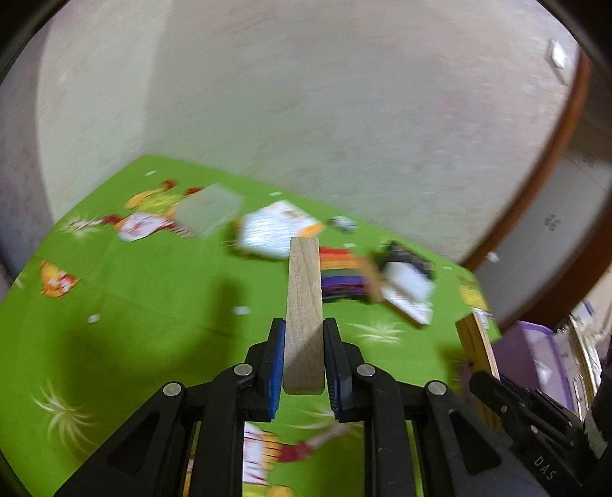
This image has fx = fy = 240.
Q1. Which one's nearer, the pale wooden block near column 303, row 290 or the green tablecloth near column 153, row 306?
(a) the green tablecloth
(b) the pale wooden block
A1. b

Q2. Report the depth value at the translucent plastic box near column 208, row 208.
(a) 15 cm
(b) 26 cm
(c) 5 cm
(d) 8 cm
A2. b

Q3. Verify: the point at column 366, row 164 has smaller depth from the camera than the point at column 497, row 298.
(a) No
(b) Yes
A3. b

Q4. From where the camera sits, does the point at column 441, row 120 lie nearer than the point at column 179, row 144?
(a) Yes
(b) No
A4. a

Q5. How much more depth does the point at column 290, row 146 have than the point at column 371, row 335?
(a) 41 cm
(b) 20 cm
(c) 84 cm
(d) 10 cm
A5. d

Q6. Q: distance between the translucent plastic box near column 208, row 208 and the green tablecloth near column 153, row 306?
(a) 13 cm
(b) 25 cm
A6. a

